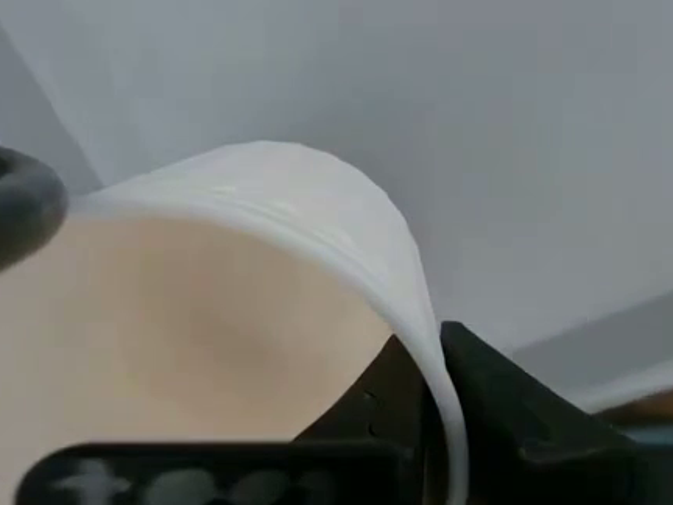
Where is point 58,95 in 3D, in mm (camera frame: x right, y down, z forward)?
(-90, -51, 174)

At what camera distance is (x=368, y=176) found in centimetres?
16.6

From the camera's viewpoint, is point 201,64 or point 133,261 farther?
point 201,64

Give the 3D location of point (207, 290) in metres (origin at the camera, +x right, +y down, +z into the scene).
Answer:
(-0.034, 0.010, 0.141)

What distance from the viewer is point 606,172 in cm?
15.1

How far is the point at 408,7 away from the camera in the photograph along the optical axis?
14.8cm

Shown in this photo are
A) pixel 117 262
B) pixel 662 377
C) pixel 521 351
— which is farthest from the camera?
pixel 521 351

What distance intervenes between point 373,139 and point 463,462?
11.0 cm

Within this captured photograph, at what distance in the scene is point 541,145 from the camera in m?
0.153

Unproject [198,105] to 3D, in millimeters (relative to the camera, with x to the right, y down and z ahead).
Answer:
(-44, -47, 168)

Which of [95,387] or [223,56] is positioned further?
[223,56]

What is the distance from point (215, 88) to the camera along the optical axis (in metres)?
0.166

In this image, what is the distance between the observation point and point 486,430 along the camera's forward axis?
0.217 ft

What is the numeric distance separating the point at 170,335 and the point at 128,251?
0.087ft

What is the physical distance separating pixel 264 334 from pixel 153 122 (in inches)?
3.18

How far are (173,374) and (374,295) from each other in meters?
0.085

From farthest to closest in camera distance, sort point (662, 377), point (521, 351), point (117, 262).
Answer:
point (521, 351), point (662, 377), point (117, 262)

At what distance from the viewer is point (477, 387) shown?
7.3cm

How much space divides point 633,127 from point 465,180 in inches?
2.10

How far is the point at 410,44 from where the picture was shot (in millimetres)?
151

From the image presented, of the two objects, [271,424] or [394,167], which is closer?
[271,424]

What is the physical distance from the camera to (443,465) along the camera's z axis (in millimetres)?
79

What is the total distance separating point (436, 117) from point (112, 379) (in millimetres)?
116
